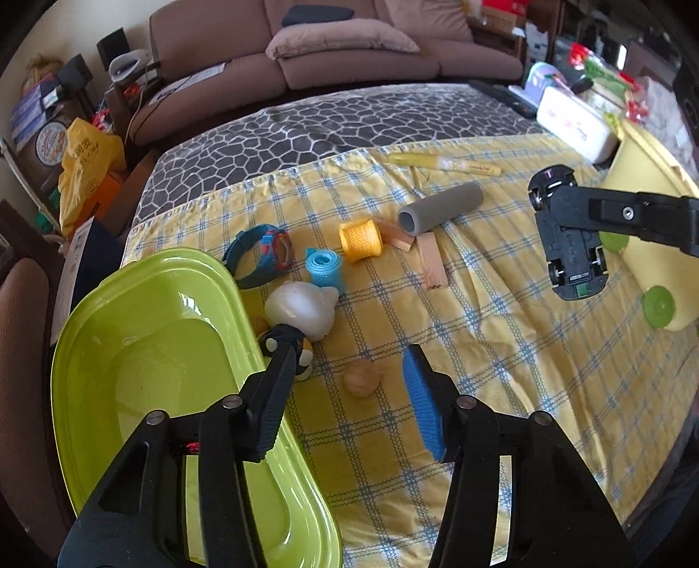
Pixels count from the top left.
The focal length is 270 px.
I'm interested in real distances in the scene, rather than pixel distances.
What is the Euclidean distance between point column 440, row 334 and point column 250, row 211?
The real-world distance between point column 440, row 334 and point column 250, row 211 is approximately 8.5 inches.
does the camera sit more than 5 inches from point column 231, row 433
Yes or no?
no
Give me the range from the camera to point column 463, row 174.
The picture puts point column 463, row 174 at a depth of 11.3 inches.
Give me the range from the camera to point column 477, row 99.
From where the picture was taken, point column 477, row 99 is about 17.2 inches away.
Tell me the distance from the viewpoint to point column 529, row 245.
From the lens, point column 529, row 245 is about 9.0 inches away.
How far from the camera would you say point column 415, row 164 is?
The estimated depth of point column 415, row 164 from the camera is 11.2 inches.
